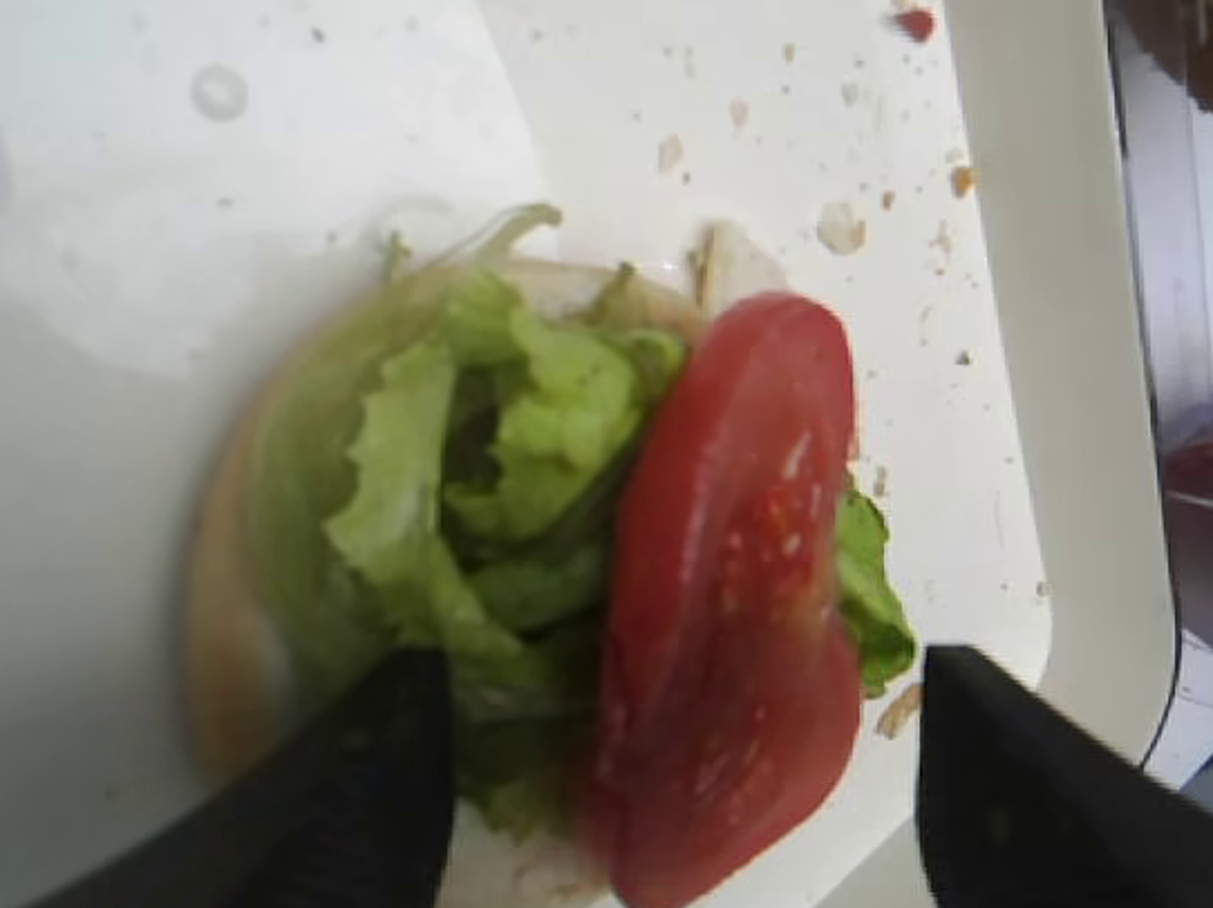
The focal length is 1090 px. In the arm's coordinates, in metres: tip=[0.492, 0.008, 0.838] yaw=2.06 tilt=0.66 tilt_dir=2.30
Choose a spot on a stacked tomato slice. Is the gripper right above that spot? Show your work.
Stacked tomato slice: at (726, 604)
Where the gripper would land: (679, 720)
Offset right in the picture: about 0.008 m
Offset up in the picture: about 0.011 m
Picture right, in the arm's axes = (cos(yaw), sin(yaw)) = (cos(2.06), sin(2.06)) = (-0.470, 0.883)
Picture up, in the arm's axes = (-sin(yaw), cos(yaw)) = (-0.883, -0.470)
Move = offset right * picture right + offset up * picture up = 0.008 * (-0.470, 0.883) + 0.011 * (-0.883, -0.470) = (-0.013, 0.002) m
Goal = tip + move = (0.492, 0.008) + (-0.013, 0.002) = (0.479, 0.010) m
Length of the move = sqrt((-0.013)^2 + 0.002^2) = 0.013 m
Lined up (within 0.02 m)? 0.013 < 0.02, so yes
